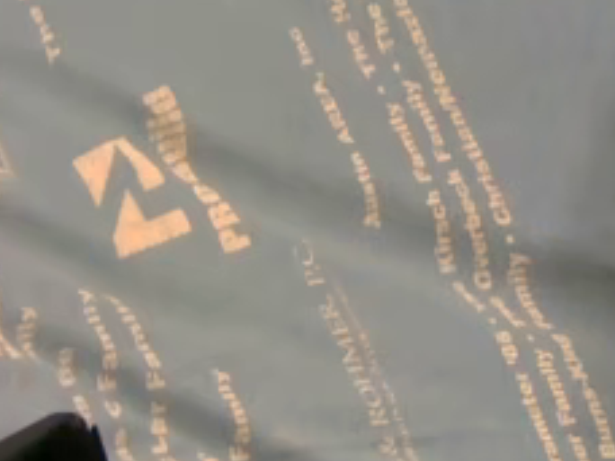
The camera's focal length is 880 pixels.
Question: I need to know which of the spot at pixel (530, 276) and the spot at pixel (82, 47) is farther from the camera.
Answer: spot at pixel (82, 47)

Question: I want to know how far the spot at pixel (392, 173) is from the camera. I need it in centimeters. Just the number.
Answer: 22.4

Question: Which is nearer to us in this shot, the spot at pixel (432, 195) or the spot at pixel (586, 57)?
Answer: spot at pixel (586, 57)

Question: At what distance from the camera does the spot at pixel (387, 314) appear in centimeters? Just the number.
Answer: 24.3

Question: Depth to the spot at pixel (435, 184), please. I need it in centimeters. Just the number.
Answer: 21.6

